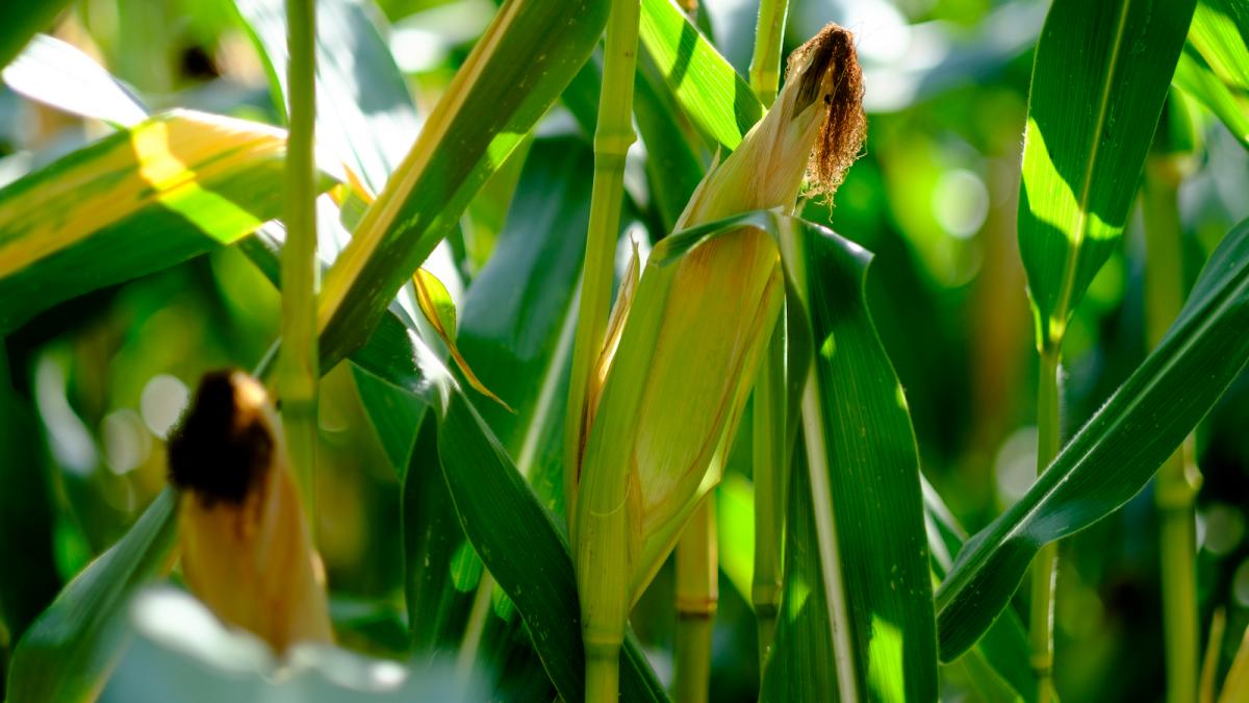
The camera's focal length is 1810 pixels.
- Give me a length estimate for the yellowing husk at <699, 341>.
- Approximately 11.1 inches.
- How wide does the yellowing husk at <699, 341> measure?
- Approximately 2.4 inches.
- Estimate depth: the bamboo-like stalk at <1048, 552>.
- Approximately 36.4 inches.
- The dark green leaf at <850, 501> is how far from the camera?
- Approximately 29.3 inches.
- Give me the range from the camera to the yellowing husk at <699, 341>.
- Approximately 29.7 inches.
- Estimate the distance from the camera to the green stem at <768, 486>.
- Approximately 32.2 inches.
